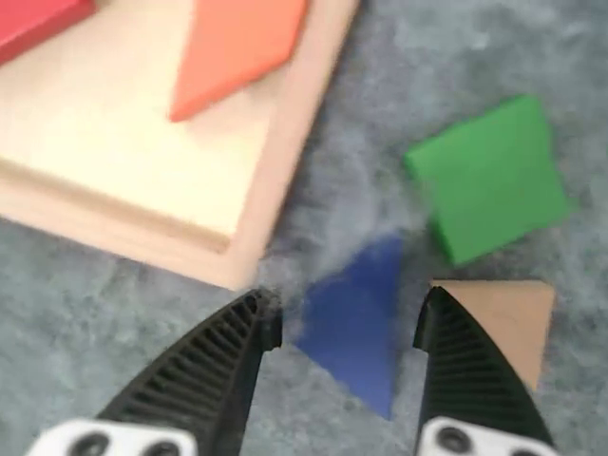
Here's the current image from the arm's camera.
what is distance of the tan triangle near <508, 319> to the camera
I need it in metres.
0.125 metres
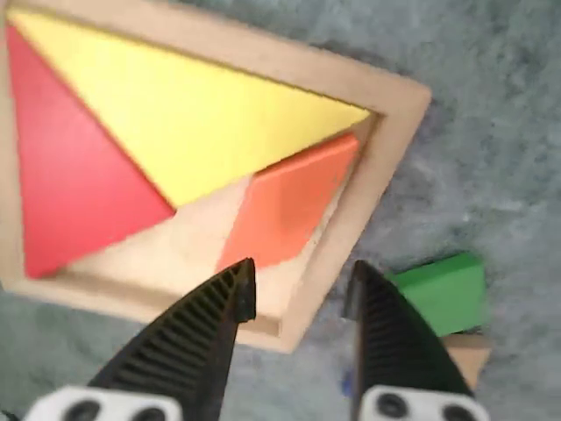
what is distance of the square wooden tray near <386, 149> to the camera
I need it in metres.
0.118 metres
